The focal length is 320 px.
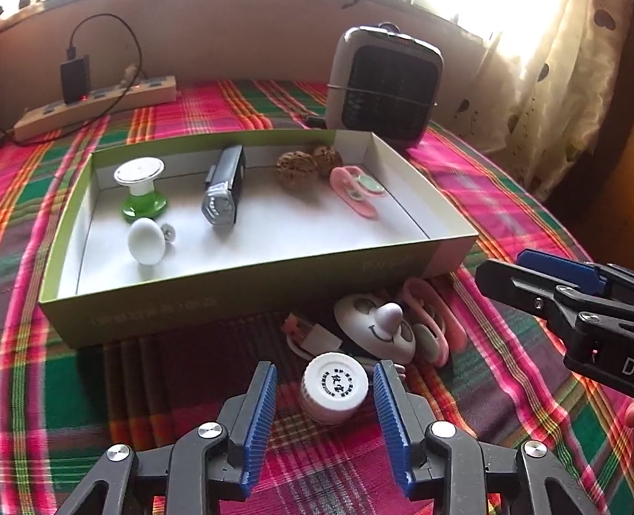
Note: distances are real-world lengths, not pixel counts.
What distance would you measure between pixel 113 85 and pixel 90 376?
0.51 m

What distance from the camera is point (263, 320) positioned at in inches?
5.98

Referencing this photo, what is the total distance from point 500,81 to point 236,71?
607 millimetres

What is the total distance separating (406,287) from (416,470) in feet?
0.36

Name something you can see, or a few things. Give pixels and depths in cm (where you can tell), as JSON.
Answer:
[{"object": "small white bottle", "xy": [336, 392], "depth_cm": 11.4}, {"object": "curtain", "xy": [576, 44]}, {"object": "white knob", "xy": [146, 243], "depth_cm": 14.8}, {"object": "green-and-white spool", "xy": [140, 187], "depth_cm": 17.4}, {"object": "green box", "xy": [249, 294], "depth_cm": 13.8}, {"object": "pink case", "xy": [356, 189], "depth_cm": 23.5}]

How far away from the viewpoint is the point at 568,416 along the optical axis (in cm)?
13.3

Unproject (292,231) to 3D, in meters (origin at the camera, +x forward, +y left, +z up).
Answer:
(0.203, 0.016, 0.017)

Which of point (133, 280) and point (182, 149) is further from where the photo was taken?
point (182, 149)

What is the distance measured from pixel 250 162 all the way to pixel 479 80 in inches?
28.12

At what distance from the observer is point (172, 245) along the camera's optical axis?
0.17 m

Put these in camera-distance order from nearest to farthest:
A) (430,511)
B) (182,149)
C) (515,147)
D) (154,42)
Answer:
(430,511) < (182,149) < (154,42) < (515,147)

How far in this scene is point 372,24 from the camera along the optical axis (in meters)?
0.48

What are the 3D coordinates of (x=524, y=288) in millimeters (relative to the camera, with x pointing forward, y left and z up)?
(112, -88, -11)

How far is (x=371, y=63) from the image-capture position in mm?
269

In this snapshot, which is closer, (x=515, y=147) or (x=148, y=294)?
(x=148, y=294)

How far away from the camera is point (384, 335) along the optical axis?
5.26 inches

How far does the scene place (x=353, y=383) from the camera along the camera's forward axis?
11.8cm

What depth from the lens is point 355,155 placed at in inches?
11.05
